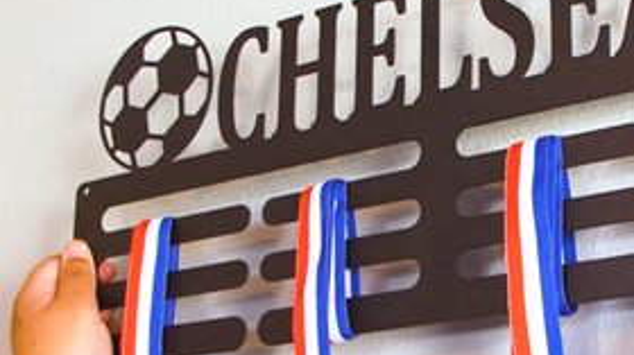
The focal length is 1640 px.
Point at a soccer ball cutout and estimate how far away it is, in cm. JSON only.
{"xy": [157, 98], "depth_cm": 80.9}
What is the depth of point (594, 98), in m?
0.68
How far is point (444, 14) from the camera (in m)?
0.75
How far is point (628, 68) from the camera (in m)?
0.68
